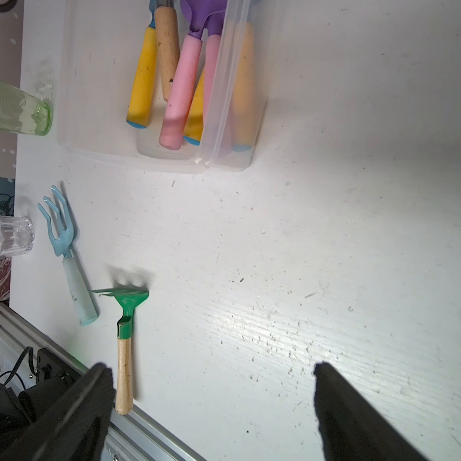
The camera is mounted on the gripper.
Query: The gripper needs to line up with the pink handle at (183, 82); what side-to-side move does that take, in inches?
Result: 1.0 left
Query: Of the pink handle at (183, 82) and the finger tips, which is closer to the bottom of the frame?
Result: the finger tips
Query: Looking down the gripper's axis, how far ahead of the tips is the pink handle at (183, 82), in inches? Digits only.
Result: 8.9
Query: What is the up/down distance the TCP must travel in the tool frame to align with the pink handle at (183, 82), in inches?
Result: 3.7 up
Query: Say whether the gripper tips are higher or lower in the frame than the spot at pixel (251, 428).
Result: higher
